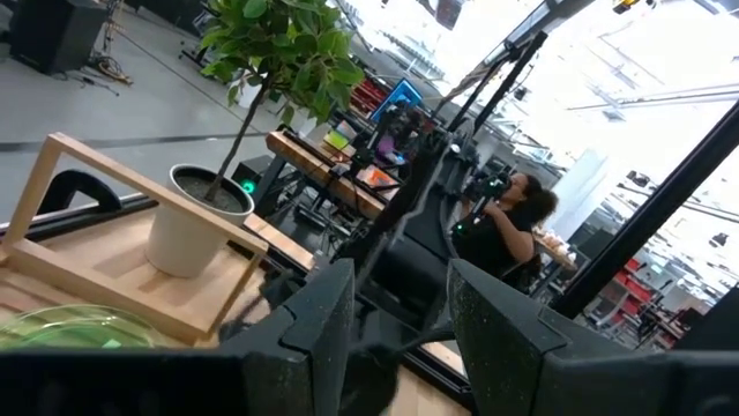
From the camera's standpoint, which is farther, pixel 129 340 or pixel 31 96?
pixel 31 96

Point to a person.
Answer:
(507, 225)

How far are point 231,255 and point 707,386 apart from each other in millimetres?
739

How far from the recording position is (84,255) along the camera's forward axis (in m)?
0.499

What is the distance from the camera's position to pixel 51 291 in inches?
16.77

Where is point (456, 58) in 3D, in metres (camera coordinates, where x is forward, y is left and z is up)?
(4.904, -1.117, 2.010)

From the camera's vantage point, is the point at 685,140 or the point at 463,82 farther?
the point at 463,82

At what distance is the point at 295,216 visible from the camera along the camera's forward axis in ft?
9.457

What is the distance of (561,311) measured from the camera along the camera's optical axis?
0.688 metres

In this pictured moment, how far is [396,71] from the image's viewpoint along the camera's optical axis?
5.127m

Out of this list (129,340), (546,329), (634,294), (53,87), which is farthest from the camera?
(634,294)

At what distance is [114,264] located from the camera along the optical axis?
51.9cm

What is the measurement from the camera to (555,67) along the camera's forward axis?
4.755m

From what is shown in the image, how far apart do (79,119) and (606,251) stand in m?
3.222

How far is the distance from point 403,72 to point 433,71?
1.334ft

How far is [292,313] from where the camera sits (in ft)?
0.234

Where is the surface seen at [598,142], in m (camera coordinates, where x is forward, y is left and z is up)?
(4.626, -2.830, 0.853)

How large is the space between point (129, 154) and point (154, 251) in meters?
2.535
